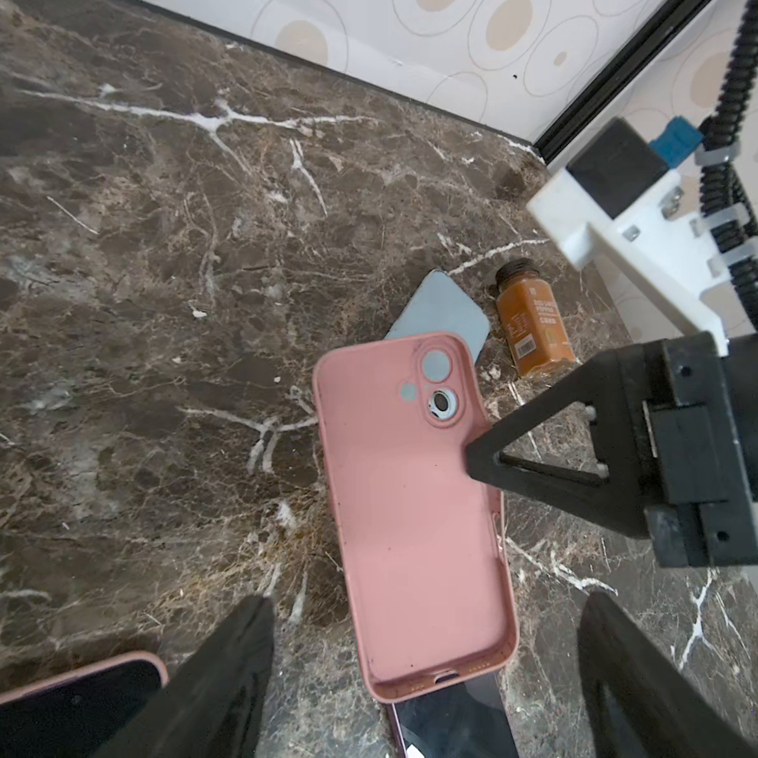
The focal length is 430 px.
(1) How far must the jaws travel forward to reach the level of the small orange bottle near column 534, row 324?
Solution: approximately 30.7 centimeters
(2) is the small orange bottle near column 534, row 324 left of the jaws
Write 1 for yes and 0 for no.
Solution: 0
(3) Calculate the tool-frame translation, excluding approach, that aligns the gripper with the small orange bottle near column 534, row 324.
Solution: 10.7 centimeters to the right, 4.5 centimeters down
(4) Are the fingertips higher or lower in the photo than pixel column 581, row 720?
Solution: higher
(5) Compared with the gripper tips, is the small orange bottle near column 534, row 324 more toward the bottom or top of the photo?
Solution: top
